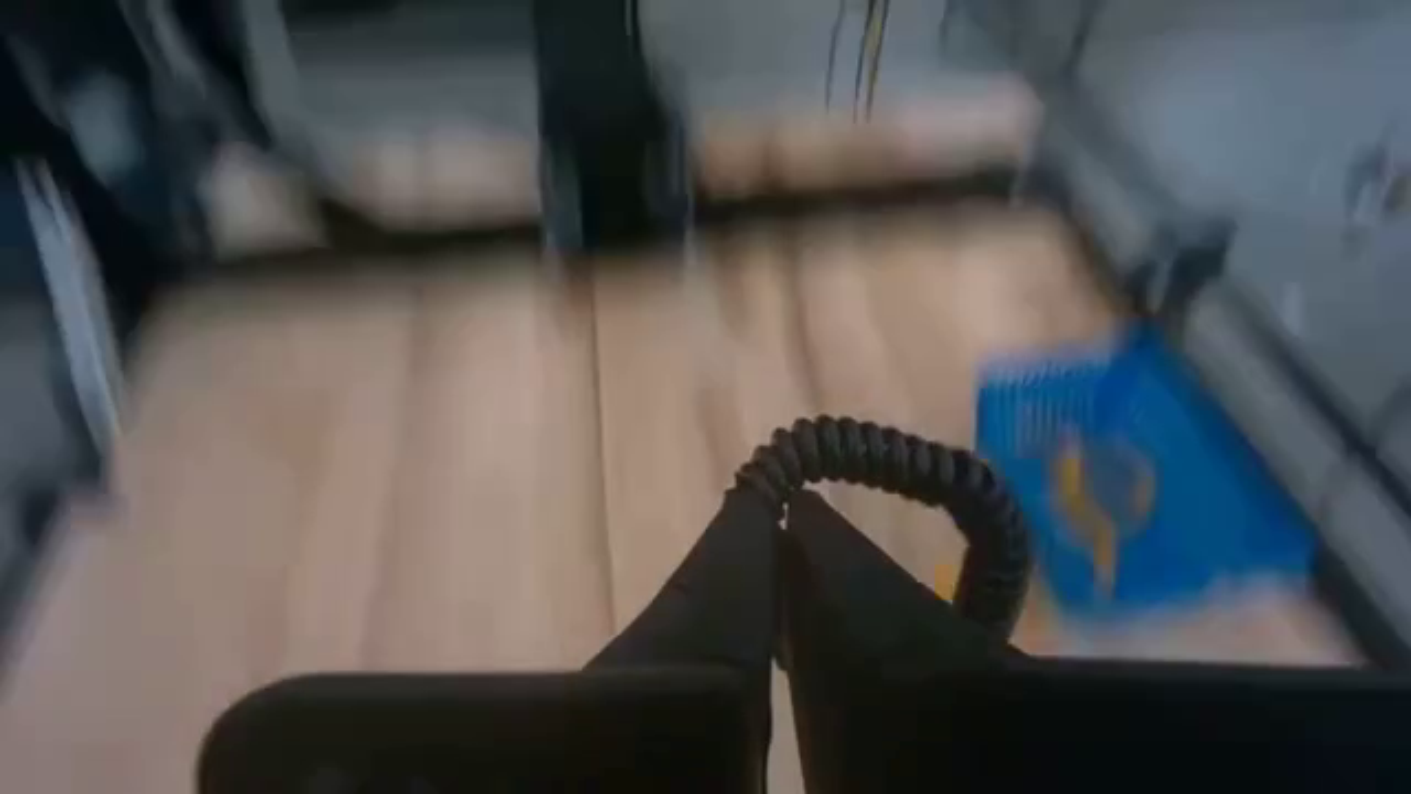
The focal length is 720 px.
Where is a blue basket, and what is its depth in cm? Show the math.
Position in the image: (1125, 459)
Opposite edges: (1109, 348), (1174, 600)
Apparent size = √((1174 - 1109)² + (600 - 348)²) = 260 px
Real size ≈ 15.4 cm
Distance from the camera = focal length × real size / apparent size = 720 × 15.4 / 260 = 42.6 cm
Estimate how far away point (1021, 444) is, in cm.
42.8
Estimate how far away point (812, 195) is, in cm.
57.9
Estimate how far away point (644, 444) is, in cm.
45.2
